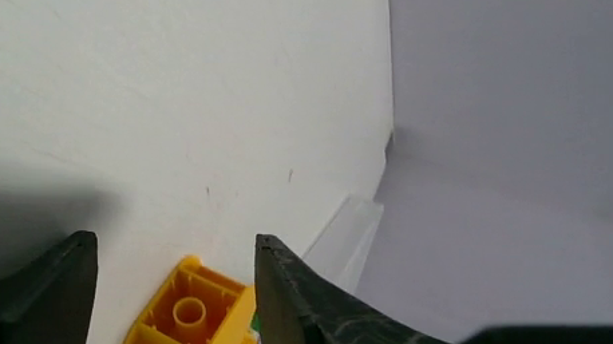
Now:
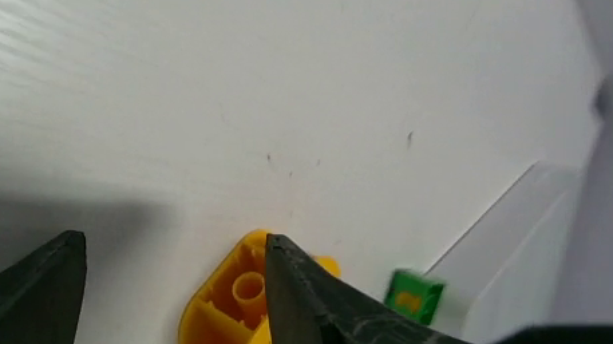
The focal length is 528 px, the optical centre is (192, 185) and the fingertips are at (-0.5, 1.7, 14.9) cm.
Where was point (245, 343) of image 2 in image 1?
out of view
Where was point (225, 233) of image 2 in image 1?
[167, 258]
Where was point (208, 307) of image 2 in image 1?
[150, 330]
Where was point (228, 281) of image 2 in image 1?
[167, 306]
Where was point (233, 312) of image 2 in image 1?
[176, 335]
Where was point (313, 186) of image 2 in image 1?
[230, 216]
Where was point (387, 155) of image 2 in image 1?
[275, 189]
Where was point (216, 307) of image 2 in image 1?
[158, 330]
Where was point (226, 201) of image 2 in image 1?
[174, 229]
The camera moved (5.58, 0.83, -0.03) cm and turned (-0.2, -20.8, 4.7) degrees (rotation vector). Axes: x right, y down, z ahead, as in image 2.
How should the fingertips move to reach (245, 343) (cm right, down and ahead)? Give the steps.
Same point in image 1: out of view, so can't triangulate
Depth ≈ 18.2 cm
Right of the camera = (x − centre x) × depth ÷ focal length = (245 − 192) × 18.2 ÷ 528 = 1.8 cm
Down from the camera = (y − centre y) × depth ÷ focal length = (343 − 185) × 18.2 ÷ 528 = 5.4 cm
Offset = (right, down, depth) − fingertips = (1.8, 5.4, 18.2) − (-0.5, 1.7, 14.9) = (2.3, 3.7, 3.3) cm
If I closed now, would that point be between the fingertips? no
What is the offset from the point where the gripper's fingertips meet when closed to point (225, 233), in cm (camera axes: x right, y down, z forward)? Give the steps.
Same point in image 1: (167, 258)
Lens distortion: small
With the camera's turn undone = (167, 258) rotated by (0.2, 20.8, -4.7) degrees = (371, 254)
Shift in x = 371 − 225 = 146 px
Pixels from centre = 371 − 192 = 179 px
Depth = (focal length × move right − pixels from centre × move ahead) ÷ shift = (528 × 5.58 − 179 × (-0.03)) ÷ 146 = (2946.24 − (-5.37)) ÷ 146 = 2951.61 ÷ 146 = 20.2 cm
Right of the camera = (x − centre x) × depth ÷ focal length = (225 − 192) × 20.2 ÷ 528 = 1.3 cm
Down from the camera = (y − centre y) × depth ÷ focal length = (233 − 185) × 20.2 ÷ 528 = 1.8 cm
Offset = (right, down, depth) − fingertips = (1.3, 1.8, 20.2) − (-0.5, 1.7, 14.9) = (1.8, 0.1, 5.3) cm
If I closed now, would that point be between the fingertips? no
